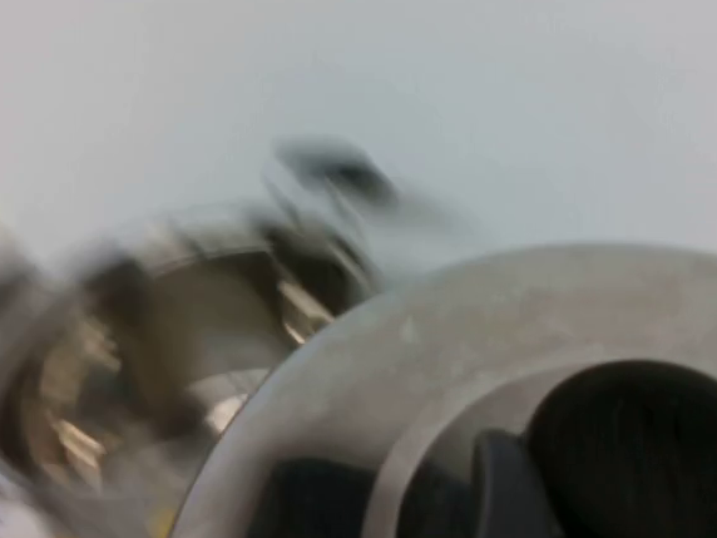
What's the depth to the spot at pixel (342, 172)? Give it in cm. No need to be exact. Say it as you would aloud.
fifty-five centimetres
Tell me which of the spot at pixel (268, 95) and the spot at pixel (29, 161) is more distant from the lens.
the spot at pixel (29, 161)
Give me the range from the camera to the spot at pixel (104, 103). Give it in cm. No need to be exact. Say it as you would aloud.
sixty-three centimetres
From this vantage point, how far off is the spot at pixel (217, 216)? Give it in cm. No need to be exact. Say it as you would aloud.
sixty-four centimetres
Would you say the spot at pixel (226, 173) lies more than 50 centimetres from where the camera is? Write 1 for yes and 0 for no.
1
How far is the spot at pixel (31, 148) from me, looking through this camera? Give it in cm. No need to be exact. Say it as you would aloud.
seventy-one centimetres
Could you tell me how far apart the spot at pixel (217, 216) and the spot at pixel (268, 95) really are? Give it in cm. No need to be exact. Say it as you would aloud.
fourteen centimetres
